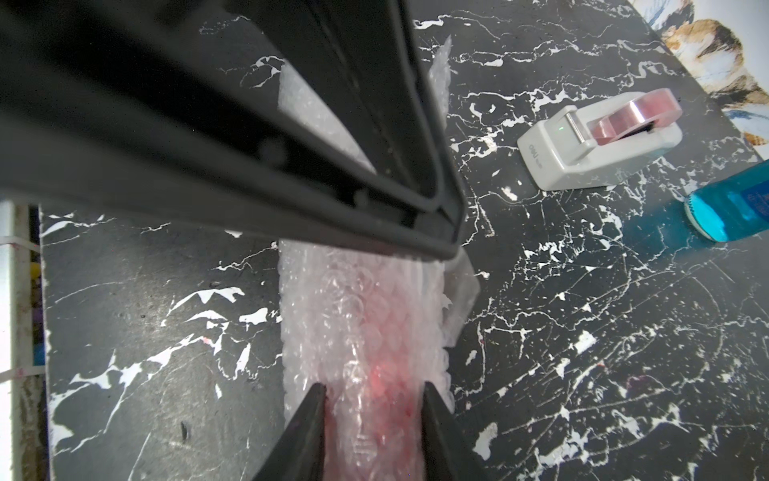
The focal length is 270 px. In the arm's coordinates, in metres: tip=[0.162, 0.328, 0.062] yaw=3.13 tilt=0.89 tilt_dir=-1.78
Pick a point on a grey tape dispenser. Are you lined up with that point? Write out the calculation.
Grey tape dispenser: at (597, 150)
Spot straight below the gripper: (375, 397)
Gap right in the picture ≈ 0.184 m
Gap up in the picture ≈ 0.156 m
Picture right, in the arm's axes = (cos(yaw), sin(yaw)) = (cos(3.13), sin(3.13)) = (-1.000, 0.012)
Picture up, in the arm's axes = (-sin(yaw), cos(yaw)) = (-0.012, -1.000)
Move = gap right × picture right + gap up × picture up = 0.184 × (-1.000, 0.012) + 0.156 × (-0.012, -1.000) = (-0.186, -0.154) m
Target = tip + move = (0.162, 0.328) + (-0.186, -0.154) = (-0.024, 0.174) m
Distance to move = √((-0.186)² + (-0.154)²) = 0.241 m
Lined up (within 0.02 m)? 0.241 ≥ 0.02, so no
